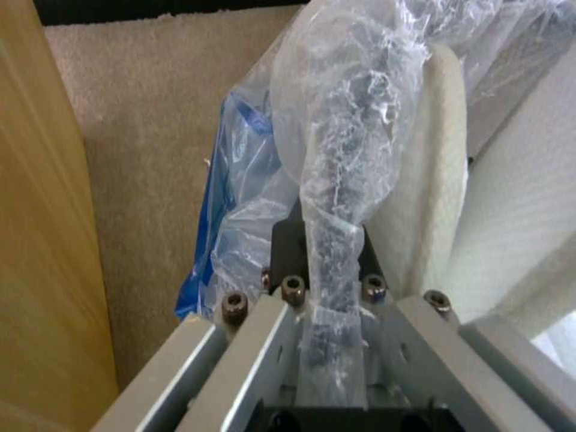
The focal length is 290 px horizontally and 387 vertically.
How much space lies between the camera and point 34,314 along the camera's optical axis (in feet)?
0.55

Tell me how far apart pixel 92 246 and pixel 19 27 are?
0.18m

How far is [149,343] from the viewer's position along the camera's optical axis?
35.2 centimetres

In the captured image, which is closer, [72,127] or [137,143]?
[72,127]

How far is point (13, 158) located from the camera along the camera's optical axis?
0.609 ft

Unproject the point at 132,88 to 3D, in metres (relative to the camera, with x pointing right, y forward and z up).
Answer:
(-0.285, 0.532, 0.178)

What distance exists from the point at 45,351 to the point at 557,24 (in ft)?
0.99

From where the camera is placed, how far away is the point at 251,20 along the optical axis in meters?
0.70

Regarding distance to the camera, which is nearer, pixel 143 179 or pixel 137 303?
pixel 137 303

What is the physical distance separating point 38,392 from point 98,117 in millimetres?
426

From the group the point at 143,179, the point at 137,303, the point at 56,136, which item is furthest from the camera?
the point at 143,179

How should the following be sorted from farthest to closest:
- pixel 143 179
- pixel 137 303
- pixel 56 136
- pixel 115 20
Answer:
pixel 115 20 > pixel 143 179 > pixel 137 303 > pixel 56 136

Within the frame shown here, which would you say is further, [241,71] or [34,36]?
[241,71]

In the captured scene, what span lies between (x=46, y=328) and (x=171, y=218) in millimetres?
259

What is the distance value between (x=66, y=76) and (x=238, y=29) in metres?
0.35

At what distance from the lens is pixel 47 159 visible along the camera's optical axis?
25.6 cm

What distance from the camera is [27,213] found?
18.8 centimetres

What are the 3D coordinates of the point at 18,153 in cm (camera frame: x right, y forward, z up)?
(-18.3, 19.6, 3.3)

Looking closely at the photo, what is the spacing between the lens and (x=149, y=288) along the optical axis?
1.248ft

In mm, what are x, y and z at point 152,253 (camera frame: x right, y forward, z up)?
(-187, 403, -37)

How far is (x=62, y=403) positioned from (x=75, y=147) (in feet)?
0.98

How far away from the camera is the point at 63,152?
0.32 meters

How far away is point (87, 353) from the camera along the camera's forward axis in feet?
0.81
